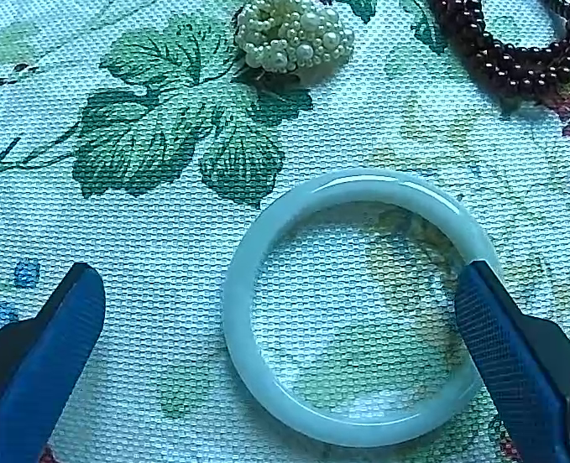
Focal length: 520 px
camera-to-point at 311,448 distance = 119 mm
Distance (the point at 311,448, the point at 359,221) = 60 mm
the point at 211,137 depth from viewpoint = 144 mm
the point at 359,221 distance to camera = 136 mm
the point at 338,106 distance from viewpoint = 146 mm
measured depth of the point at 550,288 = 128 mm
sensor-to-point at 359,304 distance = 129 mm
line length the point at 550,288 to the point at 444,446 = 51 mm
